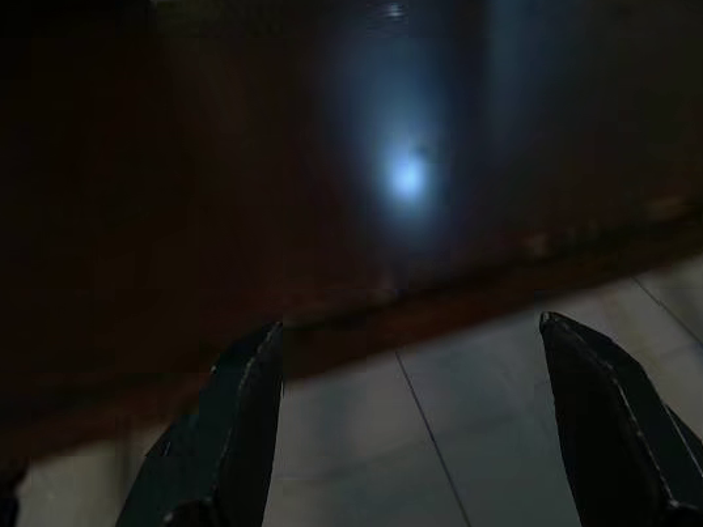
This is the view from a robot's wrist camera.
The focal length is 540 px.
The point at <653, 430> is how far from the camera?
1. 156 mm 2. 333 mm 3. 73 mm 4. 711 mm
3
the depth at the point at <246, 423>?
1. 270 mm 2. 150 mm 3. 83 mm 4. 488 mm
3
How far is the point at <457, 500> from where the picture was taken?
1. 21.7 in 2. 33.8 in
2
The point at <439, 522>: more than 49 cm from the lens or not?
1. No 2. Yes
2
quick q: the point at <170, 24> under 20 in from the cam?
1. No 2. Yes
1
